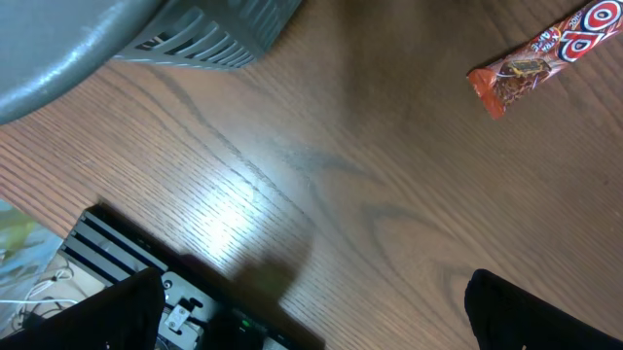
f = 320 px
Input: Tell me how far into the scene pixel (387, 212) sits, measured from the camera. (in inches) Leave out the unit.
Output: 13.4
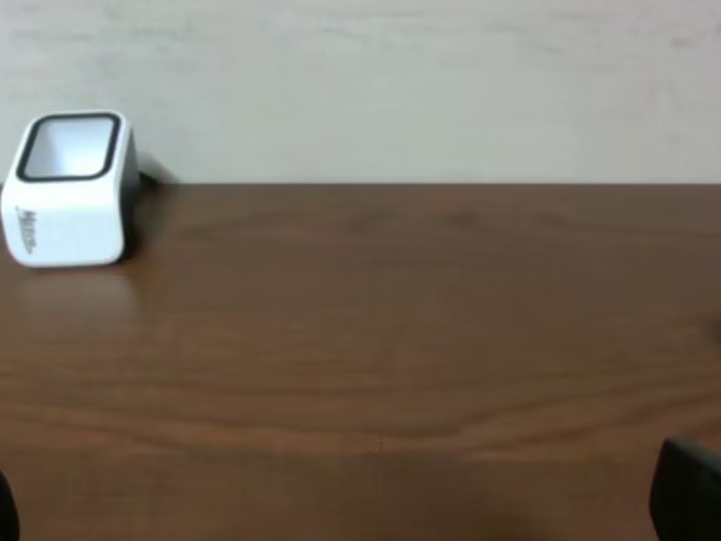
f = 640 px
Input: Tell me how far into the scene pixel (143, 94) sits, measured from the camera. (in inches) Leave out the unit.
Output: 22.2
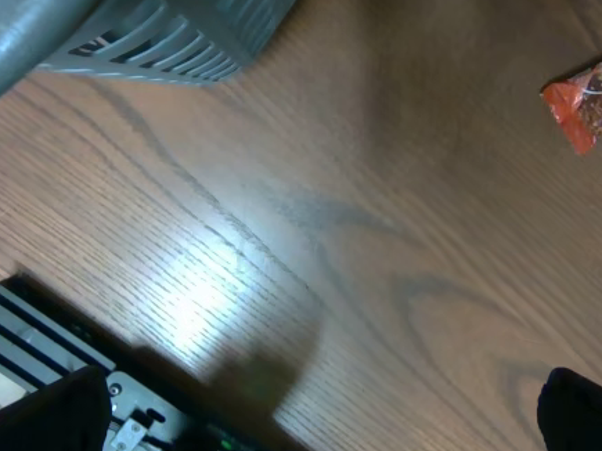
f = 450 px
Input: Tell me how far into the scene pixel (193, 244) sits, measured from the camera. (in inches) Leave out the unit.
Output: 13.4
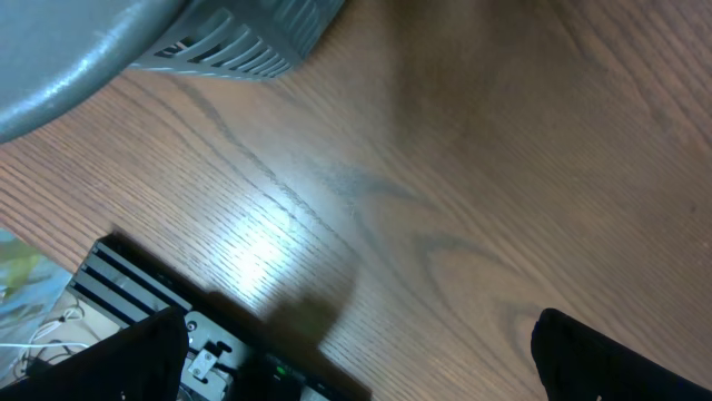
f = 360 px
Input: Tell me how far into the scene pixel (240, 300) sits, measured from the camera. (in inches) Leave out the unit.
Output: 14.0
